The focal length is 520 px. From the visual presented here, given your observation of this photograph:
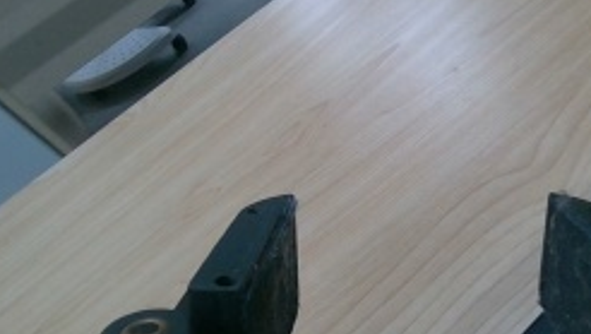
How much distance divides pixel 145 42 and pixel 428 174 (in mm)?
1773

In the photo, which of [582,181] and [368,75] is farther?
[368,75]

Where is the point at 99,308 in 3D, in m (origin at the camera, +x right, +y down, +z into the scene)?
(-0.127, 0.094, 0.357)

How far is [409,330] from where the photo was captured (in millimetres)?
243

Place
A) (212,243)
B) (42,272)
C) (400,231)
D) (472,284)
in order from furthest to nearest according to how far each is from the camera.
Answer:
(42,272) → (212,243) → (400,231) → (472,284)

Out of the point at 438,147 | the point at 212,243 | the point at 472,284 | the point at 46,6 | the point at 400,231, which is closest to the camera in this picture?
the point at 472,284

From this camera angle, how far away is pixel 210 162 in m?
0.407

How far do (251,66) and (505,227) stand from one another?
0.288 meters

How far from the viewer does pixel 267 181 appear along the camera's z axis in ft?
1.192

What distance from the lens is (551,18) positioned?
34.0 centimetres

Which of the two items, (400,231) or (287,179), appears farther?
(287,179)

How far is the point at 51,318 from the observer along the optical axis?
1.223 feet

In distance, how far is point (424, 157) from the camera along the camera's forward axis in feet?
1.021

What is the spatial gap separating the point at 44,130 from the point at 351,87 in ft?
4.067

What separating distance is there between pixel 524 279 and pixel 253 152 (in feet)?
0.724

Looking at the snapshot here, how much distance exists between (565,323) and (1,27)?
4.744 ft

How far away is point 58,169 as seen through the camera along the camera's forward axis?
50.4cm

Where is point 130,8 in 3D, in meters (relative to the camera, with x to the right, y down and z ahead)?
(-0.415, -0.405, 1.444)

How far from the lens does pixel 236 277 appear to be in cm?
7.4

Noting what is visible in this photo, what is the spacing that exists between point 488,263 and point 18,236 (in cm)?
38.7

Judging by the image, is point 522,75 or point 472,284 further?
point 522,75

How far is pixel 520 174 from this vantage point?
27.1cm

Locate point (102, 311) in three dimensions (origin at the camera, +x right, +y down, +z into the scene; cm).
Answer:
(-12.5, 9.5, 35.4)
